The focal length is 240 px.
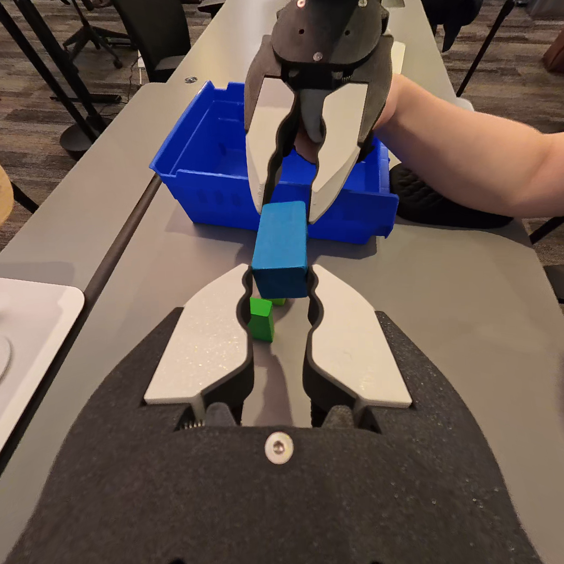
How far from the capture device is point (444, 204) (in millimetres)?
351

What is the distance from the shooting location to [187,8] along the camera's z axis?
2.904 m

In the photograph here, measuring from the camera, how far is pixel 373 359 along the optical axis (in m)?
0.074

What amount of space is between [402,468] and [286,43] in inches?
9.00

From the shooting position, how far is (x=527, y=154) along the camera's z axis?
0.284m

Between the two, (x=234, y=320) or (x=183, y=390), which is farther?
(x=234, y=320)

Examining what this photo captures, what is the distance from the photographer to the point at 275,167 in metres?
0.173

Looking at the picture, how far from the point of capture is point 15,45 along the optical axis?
2.463 m

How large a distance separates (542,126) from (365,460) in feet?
8.610

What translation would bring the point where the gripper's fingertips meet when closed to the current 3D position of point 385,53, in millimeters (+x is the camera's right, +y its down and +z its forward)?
(67, -138, 7)

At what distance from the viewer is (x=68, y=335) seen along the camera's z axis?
286 mm

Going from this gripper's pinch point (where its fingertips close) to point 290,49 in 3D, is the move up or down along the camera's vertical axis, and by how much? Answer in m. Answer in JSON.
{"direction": "up", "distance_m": 0.148}

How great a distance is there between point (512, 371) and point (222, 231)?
395 mm

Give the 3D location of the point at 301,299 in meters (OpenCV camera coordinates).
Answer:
(0.025, 0.022, 0.303)

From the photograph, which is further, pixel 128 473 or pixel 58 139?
pixel 58 139

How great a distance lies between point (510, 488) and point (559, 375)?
0.134 meters

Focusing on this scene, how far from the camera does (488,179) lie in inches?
11.86

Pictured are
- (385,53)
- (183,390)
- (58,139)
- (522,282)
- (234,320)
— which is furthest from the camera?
(58,139)

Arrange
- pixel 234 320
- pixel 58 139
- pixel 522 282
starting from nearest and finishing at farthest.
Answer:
1. pixel 234 320
2. pixel 522 282
3. pixel 58 139

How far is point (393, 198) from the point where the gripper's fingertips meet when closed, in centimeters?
17.7

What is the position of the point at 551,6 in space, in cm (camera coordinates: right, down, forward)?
(279.1, -285.5, 245.3)

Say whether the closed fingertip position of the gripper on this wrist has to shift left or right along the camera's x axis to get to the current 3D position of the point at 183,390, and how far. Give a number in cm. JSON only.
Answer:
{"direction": "left", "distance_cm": 2.6}

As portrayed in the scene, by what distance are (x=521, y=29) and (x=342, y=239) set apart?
396.9cm

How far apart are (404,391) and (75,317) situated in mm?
364

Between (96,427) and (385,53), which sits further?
(385,53)

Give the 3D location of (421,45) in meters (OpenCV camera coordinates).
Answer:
(0.432, -0.732, 0.731)

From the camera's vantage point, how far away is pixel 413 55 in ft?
2.293
